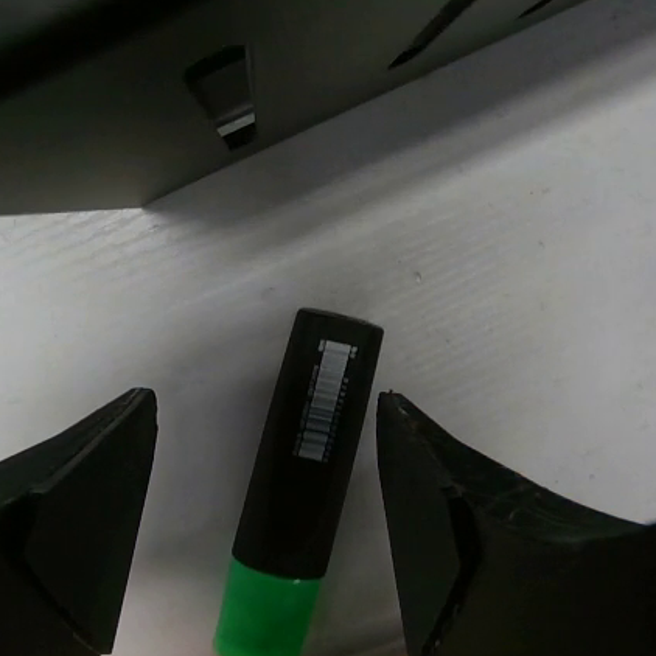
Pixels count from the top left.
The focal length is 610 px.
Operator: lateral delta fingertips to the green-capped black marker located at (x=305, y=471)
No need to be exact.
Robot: I'd say 1 cm right.
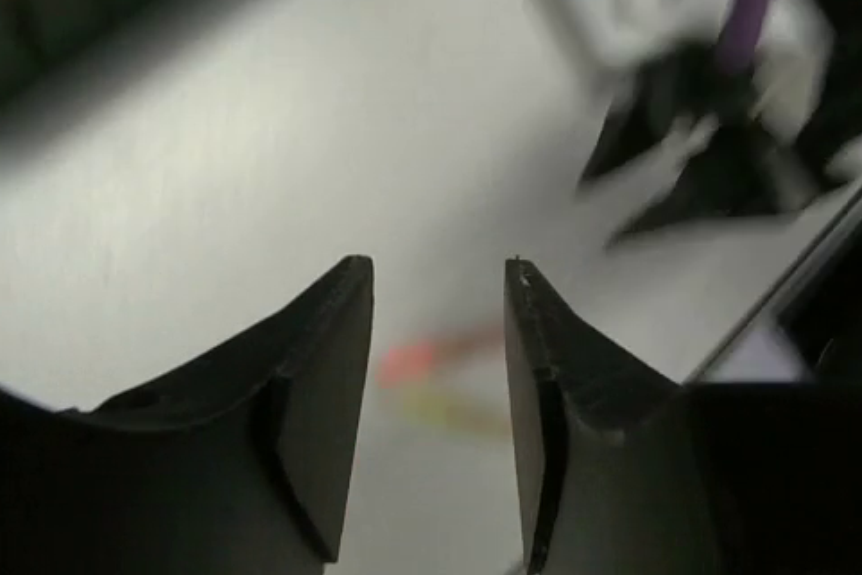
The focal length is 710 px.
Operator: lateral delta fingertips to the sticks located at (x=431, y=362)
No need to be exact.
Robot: I'd say 1 cm left.
